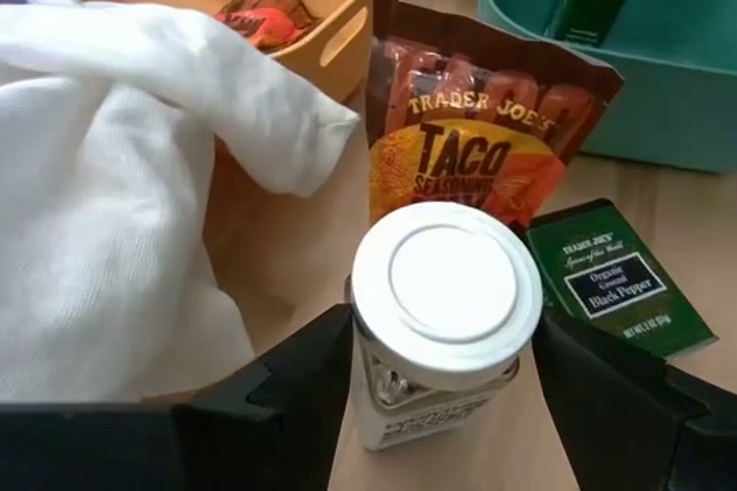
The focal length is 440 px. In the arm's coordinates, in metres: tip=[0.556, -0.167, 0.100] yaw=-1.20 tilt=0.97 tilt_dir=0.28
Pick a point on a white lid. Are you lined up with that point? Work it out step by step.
White lid: at (445, 285)
Spot straight below the gripper: (432, 326)
Error right in the image ≈ 0.001 m
Error up in the image ≈ 0.004 m
Image right, in the arm's axes = (cos(yaw), sin(yaw)) = (cos(-1.20), sin(-1.20)) = (0.362, -0.932)
Image up, in the arm's axes = (-sin(yaw), cos(yaw)) = (0.932, 0.362)
Move = error right × image right + error up × image up = 0.001 × (0.362, -0.932) + 0.004 × (0.932, 0.362) = (0.004, 0.001) m
New position = tip + move = (0.556, -0.167) + (0.004, 0.001) = (0.560, -0.166) m
Distance to move = √(0.004² + 0.001²) = 0.004 m
Lined up (within 0.02 m)? 0.004 < 0.02, so yes
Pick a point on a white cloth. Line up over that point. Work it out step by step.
White cloth: at (88, 191)
Spot straight below the gripper: (432, 326)
Error right in the image ≈ -0.081 m
Error up in the image ≈ 0.020 m
Image right, in the arm's axes = (cos(yaw), sin(yaw)) = (cos(-1.20), sin(-1.20)) = (0.362, -0.932)
Image up, in the arm's axes = (-sin(yaw), cos(yaw)) = (0.932, 0.362)
Move = error right × image right + error up × image up = -0.081 × (0.362, -0.932) + 0.020 × (0.932, 0.362) = (-0.011, 0.083) m
New position = tip + move = (0.556, -0.167) + (-0.011, 0.083) = (0.545, -0.084) m
Distance to move = √((-0.011)² + 0.083²) = 0.084 m
Lined up to begin with (within 0.02 m)? 0.084 ≥ 0.02, so no
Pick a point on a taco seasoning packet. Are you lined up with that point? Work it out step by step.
Taco seasoning packet: at (498, 130)
Spot straight below the gripper: (432, 326)
Error right in the image ≈ 0.027 m
Error up in the image ≈ 0.074 m
Image right, in the arm's axes = (cos(yaw), sin(yaw)) = (cos(-1.20), sin(-1.20)) = (0.362, -0.932)
Image up, in the arm's axes = (-sin(yaw), cos(yaw)) = (0.932, 0.362)
Move = error right × image right + error up × image up = 0.027 × (0.362, -0.932) + 0.074 × (0.932, 0.362) = (0.079, 0.002) m
New position = tip + move = (0.556, -0.167) + (0.079, 0.002) = (0.635, -0.165) m
Distance to move = √(0.079² + 0.002²) = 0.079 m
Lined up (within 0.02 m)? 0.079 ≥ 0.02, so no
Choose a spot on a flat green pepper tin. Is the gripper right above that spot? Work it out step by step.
Flat green pepper tin: at (617, 278)
Spot straight below the gripper: (432, 326)
Error right in the image ≈ 0.100 m
Error up in the image ≈ 0.056 m
Image right, in the arm's axes = (cos(yaw), sin(yaw)) = (cos(-1.20), sin(-1.20)) = (0.362, -0.932)
Image up, in the arm's axes = (-sin(yaw), cos(yaw)) = (0.932, 0.362)
Move = error right × image right + error up × image up = 0.100 × (0.362, -0.932) + 0.056 × (0.932, 0.362) = (0.088, -0.073) m
New position = tip + move = (0.556, -0.167) + (0.088, -0.073) = (0.644, -0.240) m
Distance to move = √(0.088² + (-0.073)²) = 0.114 m
Lined up (within 0.02 m)? 0.114 ≥ 0.02, so no
